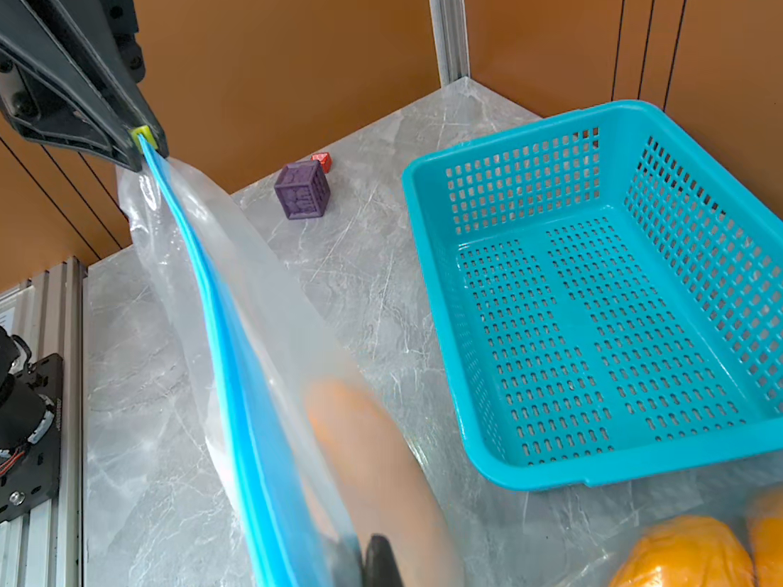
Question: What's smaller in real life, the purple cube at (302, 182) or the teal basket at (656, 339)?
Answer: purple cube

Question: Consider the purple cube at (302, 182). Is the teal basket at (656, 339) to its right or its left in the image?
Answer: right

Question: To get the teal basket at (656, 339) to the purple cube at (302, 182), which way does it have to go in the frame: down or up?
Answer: up

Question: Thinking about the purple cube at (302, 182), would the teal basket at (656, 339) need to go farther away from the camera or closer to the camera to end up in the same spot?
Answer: farther

